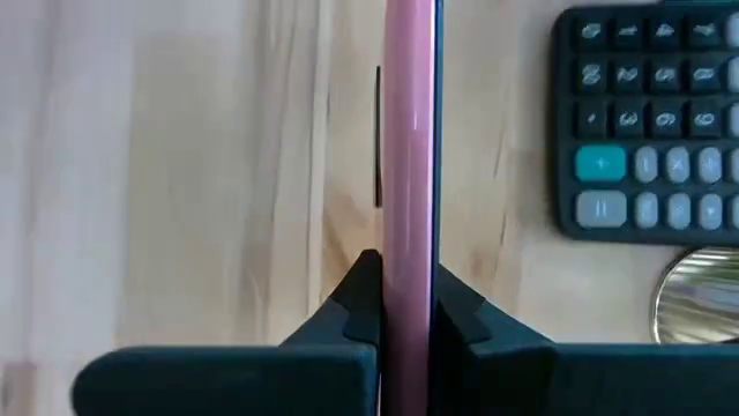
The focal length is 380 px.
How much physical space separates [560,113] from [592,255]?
0.246 ft

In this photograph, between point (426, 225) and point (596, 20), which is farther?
point (596, 20)

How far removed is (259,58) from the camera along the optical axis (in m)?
0.19

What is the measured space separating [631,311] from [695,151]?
84 millimetres

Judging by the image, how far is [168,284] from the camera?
17.9cm

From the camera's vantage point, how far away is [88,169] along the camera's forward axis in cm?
17.9

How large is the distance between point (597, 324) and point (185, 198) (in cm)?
21.6

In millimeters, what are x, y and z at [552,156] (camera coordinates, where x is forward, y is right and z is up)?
(194, 96, 27)

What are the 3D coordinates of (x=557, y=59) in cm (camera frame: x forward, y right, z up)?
(18.7, 9.5, 7.5)

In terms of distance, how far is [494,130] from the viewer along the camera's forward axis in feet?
0.64

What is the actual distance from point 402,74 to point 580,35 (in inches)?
6.44

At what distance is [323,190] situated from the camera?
0.19 meters

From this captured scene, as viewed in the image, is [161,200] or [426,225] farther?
[161,200]

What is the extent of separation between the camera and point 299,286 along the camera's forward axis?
0.18 m

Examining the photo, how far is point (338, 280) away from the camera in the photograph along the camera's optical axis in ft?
0.61

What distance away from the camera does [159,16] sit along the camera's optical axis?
0.18m

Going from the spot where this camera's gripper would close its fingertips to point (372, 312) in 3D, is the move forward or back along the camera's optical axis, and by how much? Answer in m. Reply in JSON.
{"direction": "back", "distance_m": 0.040}

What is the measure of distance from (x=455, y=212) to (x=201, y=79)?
14.3 centimetres

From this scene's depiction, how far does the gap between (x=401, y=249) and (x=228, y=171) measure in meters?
0.14

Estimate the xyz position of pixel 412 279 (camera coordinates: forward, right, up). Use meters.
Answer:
(0.070, 0.008, -0.013)

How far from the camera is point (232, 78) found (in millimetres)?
186

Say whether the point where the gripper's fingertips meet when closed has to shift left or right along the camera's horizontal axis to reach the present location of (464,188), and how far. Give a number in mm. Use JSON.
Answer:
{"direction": "right", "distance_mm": 39}

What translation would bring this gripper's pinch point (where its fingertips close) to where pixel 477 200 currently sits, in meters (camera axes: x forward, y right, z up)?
(0.083, 0.045, 0.023)

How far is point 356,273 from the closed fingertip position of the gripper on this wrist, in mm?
24
